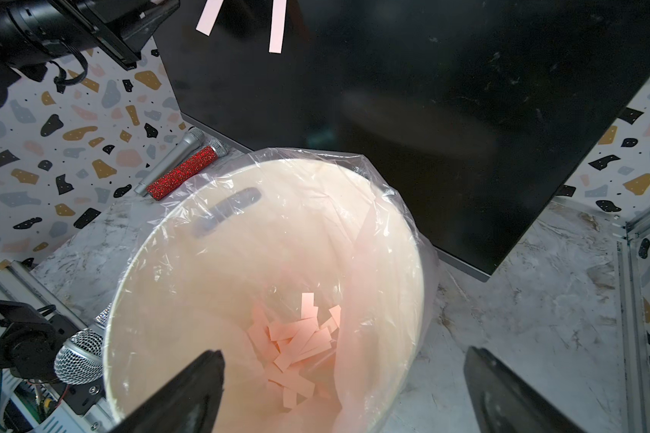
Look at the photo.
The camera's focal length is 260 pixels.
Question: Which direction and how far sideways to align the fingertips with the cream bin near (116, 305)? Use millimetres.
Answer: left 188

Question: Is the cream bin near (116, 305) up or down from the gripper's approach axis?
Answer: down

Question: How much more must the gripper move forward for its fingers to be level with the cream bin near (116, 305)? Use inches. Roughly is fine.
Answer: 4

